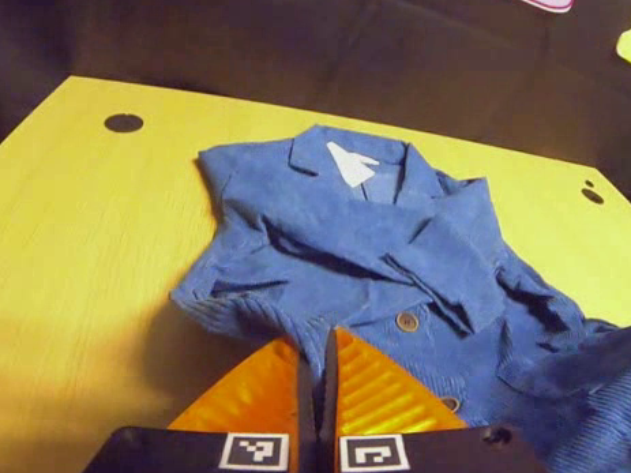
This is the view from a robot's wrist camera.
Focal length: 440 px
> How much depth separates the point at (236, 138) from the point at (240, 100)? Round it.
About 0.10 meters.
> the depth at the point at (237, 469)? Round it.
About 0.07 meters.
> How far is the point at (252, 143) from where the picture was taken? Round it.
About 0.55 meters.
> Distance from the point at (502, 243) to the point at (236, 138)? Round it.
About 0.38 meters.
> Checking: how far is the point at (25, 141) from my camera right now? Round it.
About 0.45 meters.
> What is the true 3D distance from the point at (25, 141) to the point at (240, 100)? Round it.
About 0.36 meters.
